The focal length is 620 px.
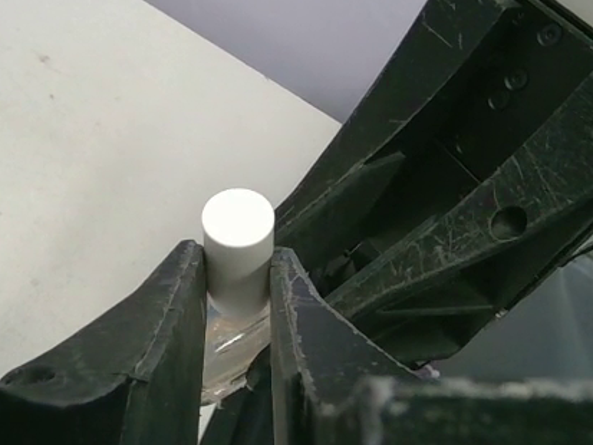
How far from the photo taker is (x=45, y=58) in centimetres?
62.5

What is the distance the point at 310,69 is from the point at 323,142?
118 millimetres

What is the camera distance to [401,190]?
208 mm

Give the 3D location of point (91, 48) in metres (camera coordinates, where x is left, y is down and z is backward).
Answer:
(0.227, -0.192, -0.663)

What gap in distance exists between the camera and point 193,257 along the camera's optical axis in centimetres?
12.8

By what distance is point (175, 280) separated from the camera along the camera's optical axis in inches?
4.49

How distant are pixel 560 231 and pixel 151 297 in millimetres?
116

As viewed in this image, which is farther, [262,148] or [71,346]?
[262,148]

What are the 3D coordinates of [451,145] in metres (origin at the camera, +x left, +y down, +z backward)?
(-0.048, -0.024, -0.195)

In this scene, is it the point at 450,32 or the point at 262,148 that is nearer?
the point at 450,32

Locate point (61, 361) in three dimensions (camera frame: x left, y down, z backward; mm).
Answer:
(30, 18, -78)

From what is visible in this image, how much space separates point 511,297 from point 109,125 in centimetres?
50.9

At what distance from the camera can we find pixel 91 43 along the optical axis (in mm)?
667

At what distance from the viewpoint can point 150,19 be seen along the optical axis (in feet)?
2.42

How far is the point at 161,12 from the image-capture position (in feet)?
2.47

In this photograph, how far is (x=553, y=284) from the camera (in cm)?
80.9

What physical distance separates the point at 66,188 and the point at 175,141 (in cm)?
13.7

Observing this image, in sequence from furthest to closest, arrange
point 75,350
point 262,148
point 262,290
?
1. point 262,148
2. point 262,290
3. point 75,350

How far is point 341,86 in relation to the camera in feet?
2.67

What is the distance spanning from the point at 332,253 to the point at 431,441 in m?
0.17

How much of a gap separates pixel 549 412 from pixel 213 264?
0.10 meters

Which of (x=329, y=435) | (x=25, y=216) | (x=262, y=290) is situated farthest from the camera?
(x=25, y=216)
